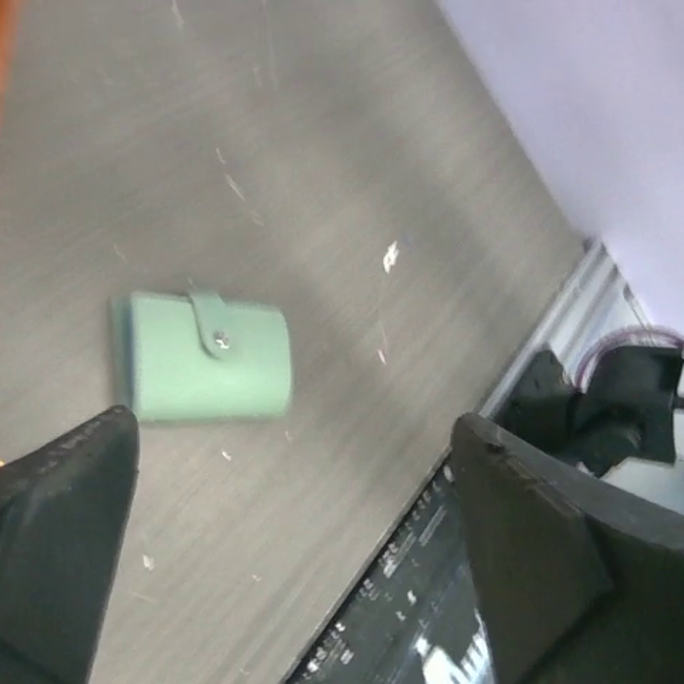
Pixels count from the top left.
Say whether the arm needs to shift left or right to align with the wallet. Left for the wallet.
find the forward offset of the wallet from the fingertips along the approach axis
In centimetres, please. The wallet is 14.1cm ahead.
